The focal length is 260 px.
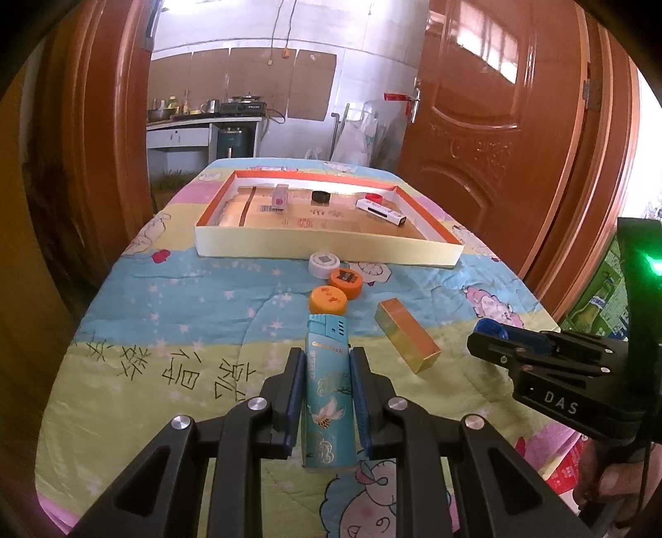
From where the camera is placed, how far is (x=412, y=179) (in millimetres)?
1019

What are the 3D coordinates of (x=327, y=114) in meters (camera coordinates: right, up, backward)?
(-0.011, 1.505, -1.806)

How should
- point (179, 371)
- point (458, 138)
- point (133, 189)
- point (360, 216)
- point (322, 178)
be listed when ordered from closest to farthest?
point (179, 371), point (133, 189), point (360, 216), point (322, 178), point (458, 138)

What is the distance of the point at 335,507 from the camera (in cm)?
9.2

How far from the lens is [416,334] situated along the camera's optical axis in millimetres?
172

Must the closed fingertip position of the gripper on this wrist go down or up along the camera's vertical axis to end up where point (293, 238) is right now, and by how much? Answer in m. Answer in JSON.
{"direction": "up", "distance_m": 0.083}

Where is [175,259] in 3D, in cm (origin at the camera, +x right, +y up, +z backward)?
(-15.1, 2.9, -21.7)

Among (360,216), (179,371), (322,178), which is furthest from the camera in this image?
(322,178)

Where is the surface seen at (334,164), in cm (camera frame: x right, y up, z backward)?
(1.7, 36.4, -67.8)

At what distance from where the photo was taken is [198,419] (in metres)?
0.114

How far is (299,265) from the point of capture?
244 mm

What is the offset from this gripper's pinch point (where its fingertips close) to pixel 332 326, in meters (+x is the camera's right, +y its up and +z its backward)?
(0.002, 0.015, -0.001)

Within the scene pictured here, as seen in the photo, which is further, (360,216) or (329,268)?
(360,216)

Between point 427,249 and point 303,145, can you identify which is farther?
point 303,145

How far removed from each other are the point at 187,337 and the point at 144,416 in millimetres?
66

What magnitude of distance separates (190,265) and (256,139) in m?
1.629

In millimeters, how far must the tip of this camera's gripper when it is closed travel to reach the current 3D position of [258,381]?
49

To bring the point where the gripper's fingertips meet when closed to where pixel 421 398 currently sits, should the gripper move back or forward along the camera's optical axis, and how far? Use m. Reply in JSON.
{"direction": "forward", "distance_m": 0.019}

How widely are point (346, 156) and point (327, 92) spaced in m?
0.847

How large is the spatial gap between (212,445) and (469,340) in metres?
0.177

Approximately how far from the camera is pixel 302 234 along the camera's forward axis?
23.6 cm

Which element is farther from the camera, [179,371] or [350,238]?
[350,238]

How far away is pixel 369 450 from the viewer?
0.066m

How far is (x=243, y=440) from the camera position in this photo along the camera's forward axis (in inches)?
2.41

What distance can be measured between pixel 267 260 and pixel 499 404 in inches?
9.54

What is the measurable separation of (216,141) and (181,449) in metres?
1.917

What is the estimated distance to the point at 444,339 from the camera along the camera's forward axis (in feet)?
0.639
